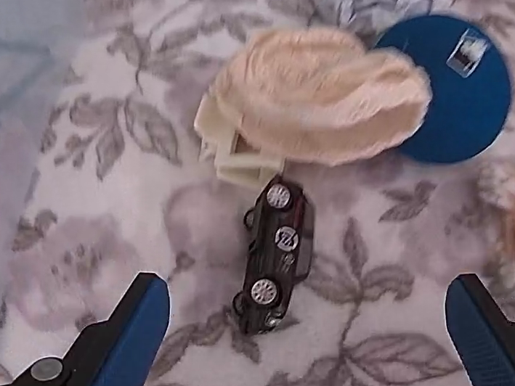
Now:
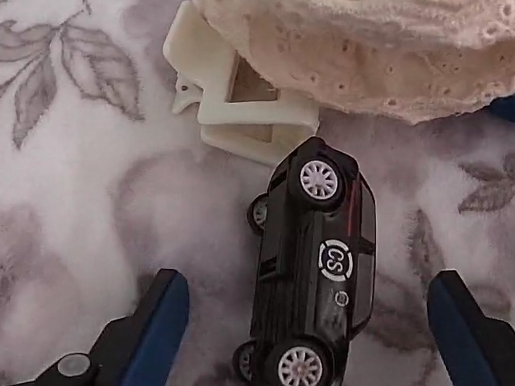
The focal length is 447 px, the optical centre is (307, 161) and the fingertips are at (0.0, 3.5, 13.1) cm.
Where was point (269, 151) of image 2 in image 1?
[257, 183]
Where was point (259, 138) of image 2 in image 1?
[252, 176]
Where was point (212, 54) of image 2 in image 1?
[222, 127]
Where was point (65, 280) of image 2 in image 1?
[134, 258]
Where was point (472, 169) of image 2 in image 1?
[391, 193]
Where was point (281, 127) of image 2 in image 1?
[264, 169]
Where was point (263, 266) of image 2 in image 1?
[249, 248]
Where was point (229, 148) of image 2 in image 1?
[233, 181]
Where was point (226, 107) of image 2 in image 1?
[230, 157]
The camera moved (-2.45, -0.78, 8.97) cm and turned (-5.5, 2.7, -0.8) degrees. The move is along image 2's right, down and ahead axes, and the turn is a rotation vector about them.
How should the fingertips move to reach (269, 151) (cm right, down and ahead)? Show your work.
In image 1: (257, 183)
Lens distortion: small
Corrected for the turn = (257, 183) rotated by (5.5, -2.7, 0.8) degrees = (236, 139)
Disparity in x = 236 - 269 = -33 px
Pixels from centre = 236 - 307 = -71 px
Depth = (focal length * move right - pixels from centre * move ahead) / disparity = (447 * (-2.45) - (-71) * 8.97) / (-33) = (-1095.15 - (-636.87)) / (-33) = -458.28 / (-33) = 13.9 cm
Right of the camera = (x - centre x) * depth / focal length = (269 - 307) * 13.9 / 447 = -1.2 cm
Down from the camera = (y - centre y) * depth / focal length = (151 - 161) * 13.9 / 447 = -0.3 cm
Offset = (right, down, depth) - fingertips = (-1.2, -0.3, 13.9) - (0.0, 3.5, 13.1) = (-1.2, -3.8, 0.8) cm
Between the fingers? no
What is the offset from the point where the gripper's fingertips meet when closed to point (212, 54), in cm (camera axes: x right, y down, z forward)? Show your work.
In image 1: (222, 127)
Lens distortion: too large to triangulate
Depth by eye ~ 12.5 cm
Right of the camera ~ -2.8 cm
Down from the camera ~ -3.1 cm
Offset = (right, down, depth) - fingertips = (-2.8, -3.1, 12.5) - (0.0, 3.5, 13.1) = (-2.8, -6.6, -0.6) cm
Between the fingers? no
